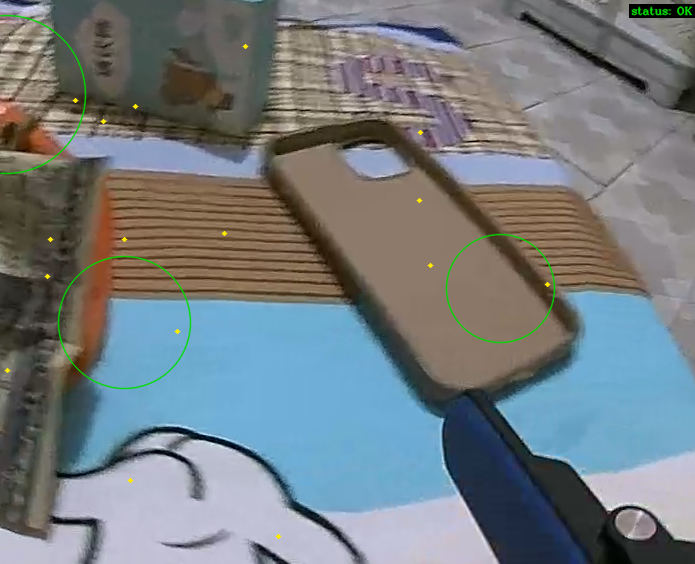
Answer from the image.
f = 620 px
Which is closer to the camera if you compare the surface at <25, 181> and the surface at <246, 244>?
The surface at <25, 181>
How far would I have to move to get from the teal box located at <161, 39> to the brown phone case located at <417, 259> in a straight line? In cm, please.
15 cm
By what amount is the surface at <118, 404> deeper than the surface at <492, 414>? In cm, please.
7 cm
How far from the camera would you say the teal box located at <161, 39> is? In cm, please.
25 cm
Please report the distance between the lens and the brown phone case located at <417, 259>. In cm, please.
24 cm
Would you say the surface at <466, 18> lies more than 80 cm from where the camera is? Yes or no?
Yes
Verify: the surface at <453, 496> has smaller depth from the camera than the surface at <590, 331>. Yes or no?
Yes
